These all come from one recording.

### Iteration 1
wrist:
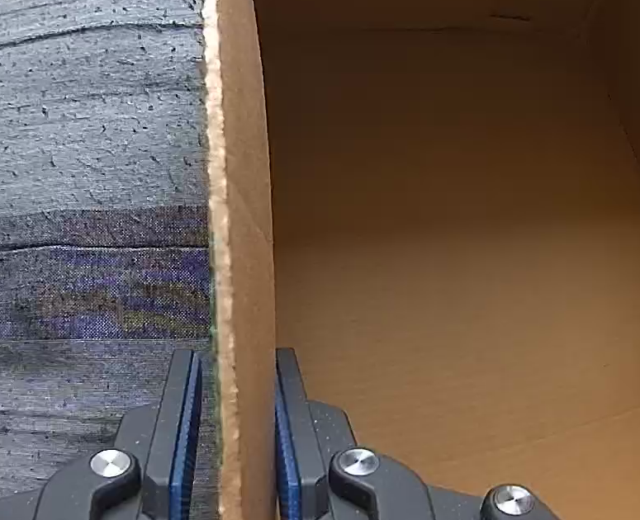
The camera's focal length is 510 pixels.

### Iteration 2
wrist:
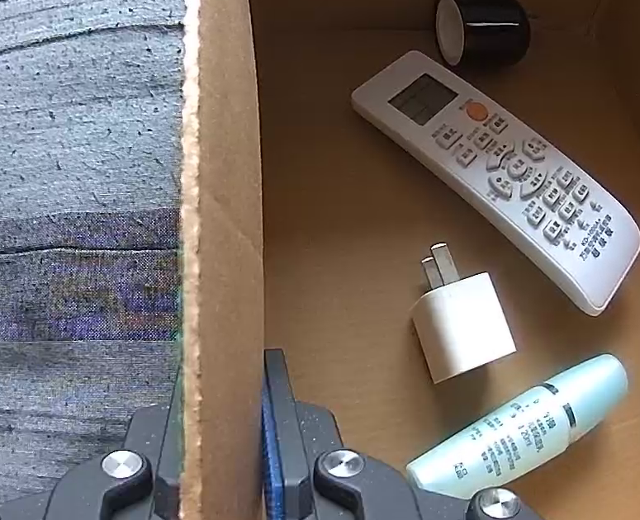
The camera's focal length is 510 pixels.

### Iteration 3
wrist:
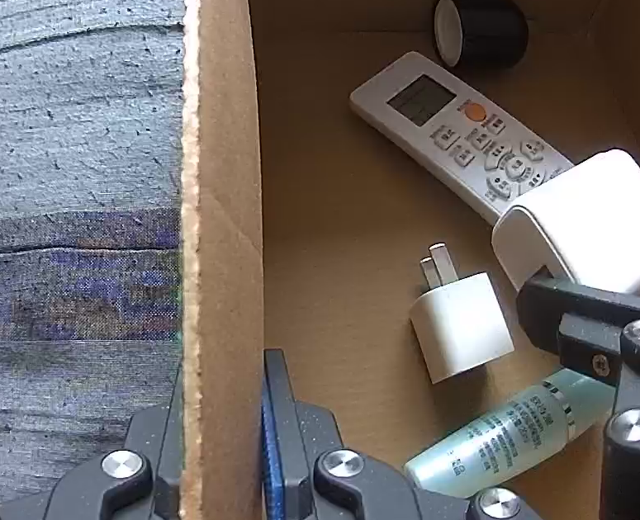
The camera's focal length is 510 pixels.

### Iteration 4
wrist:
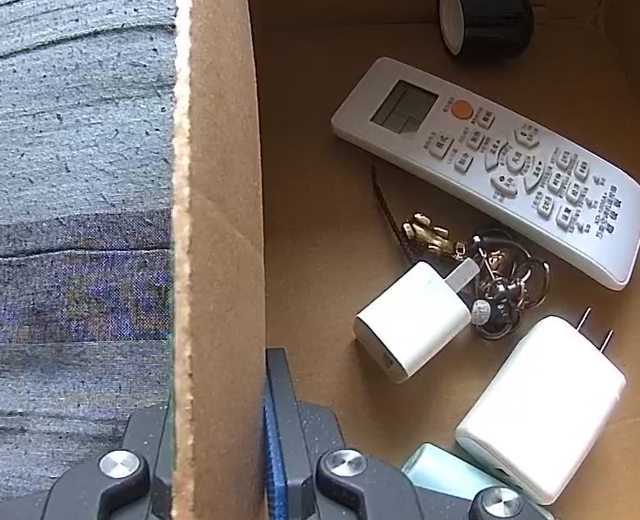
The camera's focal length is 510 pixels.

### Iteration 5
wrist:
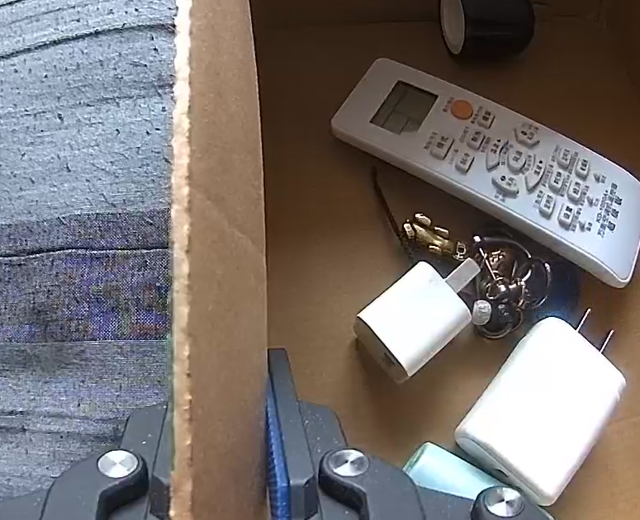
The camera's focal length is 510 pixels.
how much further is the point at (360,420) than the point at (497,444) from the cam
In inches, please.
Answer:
1.0
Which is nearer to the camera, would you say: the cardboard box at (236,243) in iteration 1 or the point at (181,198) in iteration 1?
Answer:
cardboard box at (236,243) in iteration 1
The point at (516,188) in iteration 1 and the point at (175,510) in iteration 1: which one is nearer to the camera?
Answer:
point at (175,510) in iteration 1
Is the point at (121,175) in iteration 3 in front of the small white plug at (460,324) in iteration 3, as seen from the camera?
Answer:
nope
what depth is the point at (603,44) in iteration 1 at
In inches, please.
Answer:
9.5
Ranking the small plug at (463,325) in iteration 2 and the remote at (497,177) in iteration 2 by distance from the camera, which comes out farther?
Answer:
remote
